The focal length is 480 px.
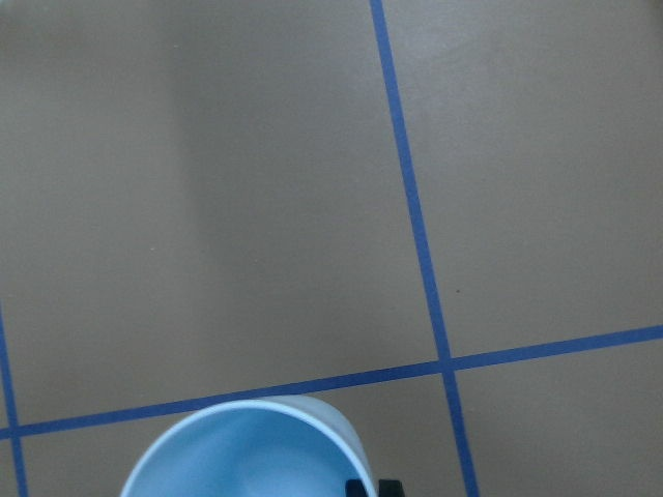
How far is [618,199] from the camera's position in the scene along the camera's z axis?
38.0cm

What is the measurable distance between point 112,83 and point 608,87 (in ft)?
1.44

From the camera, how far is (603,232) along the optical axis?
38.0 centimetres

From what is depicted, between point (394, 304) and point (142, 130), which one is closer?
point (394, 304)

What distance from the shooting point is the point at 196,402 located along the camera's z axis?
42.4 cm

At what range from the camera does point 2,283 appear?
46.0 cm

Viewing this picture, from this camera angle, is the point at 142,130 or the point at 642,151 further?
the point at 142,130

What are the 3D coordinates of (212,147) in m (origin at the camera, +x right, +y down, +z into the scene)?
(-0.108, -0.090, 0.435)

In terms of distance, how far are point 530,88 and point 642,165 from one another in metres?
0.11

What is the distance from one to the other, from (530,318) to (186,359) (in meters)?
0.30

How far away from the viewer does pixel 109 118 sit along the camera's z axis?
45.2 cm

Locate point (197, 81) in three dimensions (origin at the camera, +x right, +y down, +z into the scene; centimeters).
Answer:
(-12.4, -15.3, 44.0)

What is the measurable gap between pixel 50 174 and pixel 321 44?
0.28m

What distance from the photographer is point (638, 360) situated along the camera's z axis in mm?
371

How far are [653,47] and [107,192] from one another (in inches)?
19.14

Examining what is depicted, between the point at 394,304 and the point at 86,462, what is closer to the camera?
the point at 394,304

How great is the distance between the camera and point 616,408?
37.2 cm

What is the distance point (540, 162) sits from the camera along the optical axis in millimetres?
391

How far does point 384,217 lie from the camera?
0.41m

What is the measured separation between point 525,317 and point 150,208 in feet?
1.12

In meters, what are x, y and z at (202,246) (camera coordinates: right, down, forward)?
(-0.116, 0.000, 0.430)
